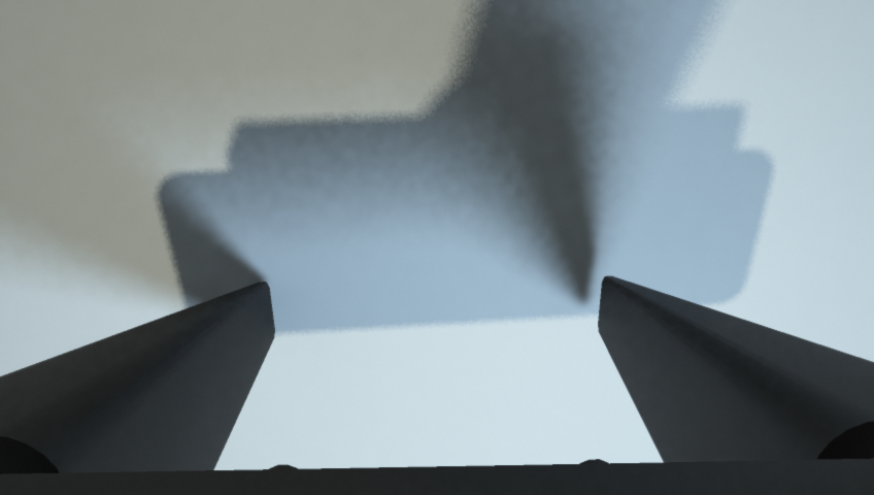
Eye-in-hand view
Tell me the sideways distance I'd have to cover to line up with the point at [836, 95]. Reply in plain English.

Compared with the fingertips, the point at [836, 95] sits off to the side by 10.2 cm to the right.

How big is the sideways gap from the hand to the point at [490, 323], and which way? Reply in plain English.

The off-center distance of the point at [490, 323] from the gripper centerline is 1.6 cm to the right.

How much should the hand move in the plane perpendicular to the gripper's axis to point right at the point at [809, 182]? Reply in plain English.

Depth aside, aligning with the point at [809, 182] needs a move of 10.2 cm to the right and 3.3 cm up.

